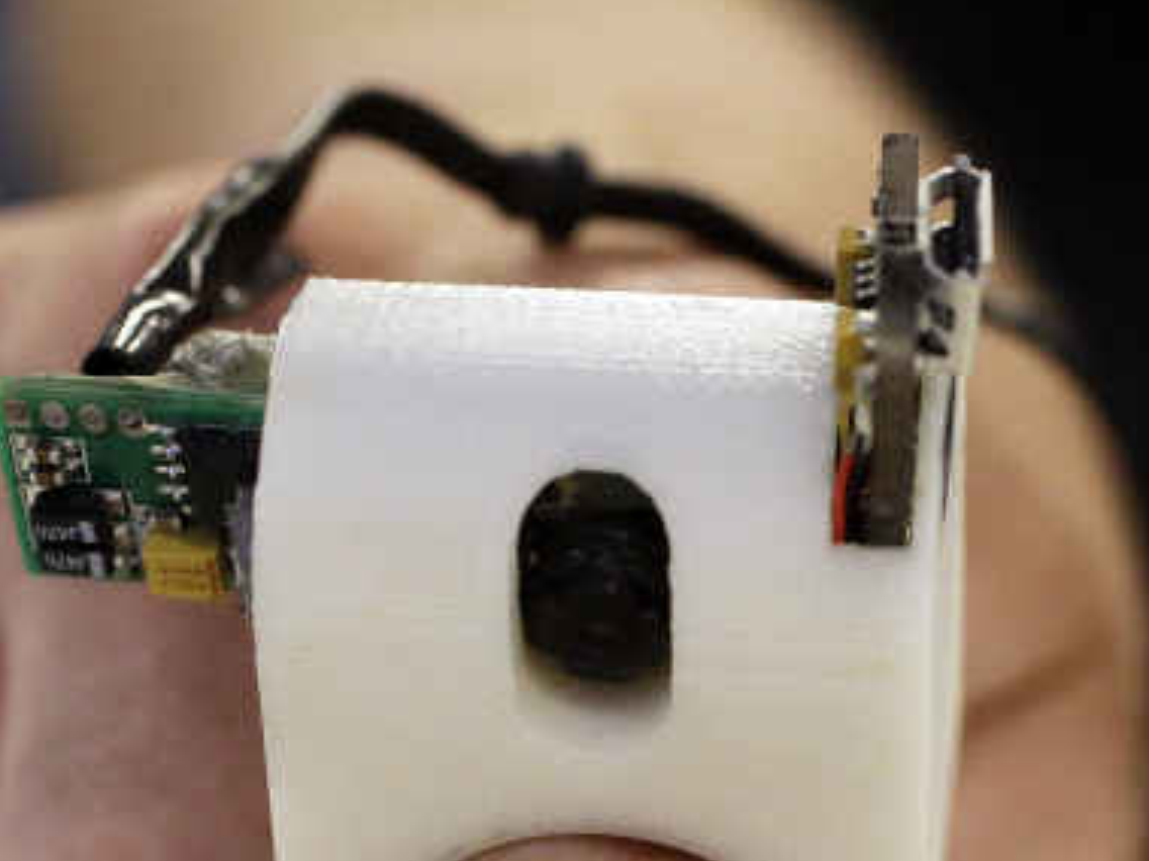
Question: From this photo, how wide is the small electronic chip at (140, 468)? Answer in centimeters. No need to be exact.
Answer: Around 1cm, I'd say.

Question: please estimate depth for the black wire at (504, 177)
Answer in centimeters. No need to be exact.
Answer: Roughly 16cm from the viewpoint.

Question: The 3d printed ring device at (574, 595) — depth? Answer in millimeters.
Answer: The 3d printed ring device at (574, 595) sits about 127mm away.

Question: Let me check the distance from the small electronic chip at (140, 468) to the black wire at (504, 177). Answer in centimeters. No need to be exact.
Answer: About 4cm.

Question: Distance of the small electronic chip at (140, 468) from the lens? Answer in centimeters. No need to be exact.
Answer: Roughly 13cm.

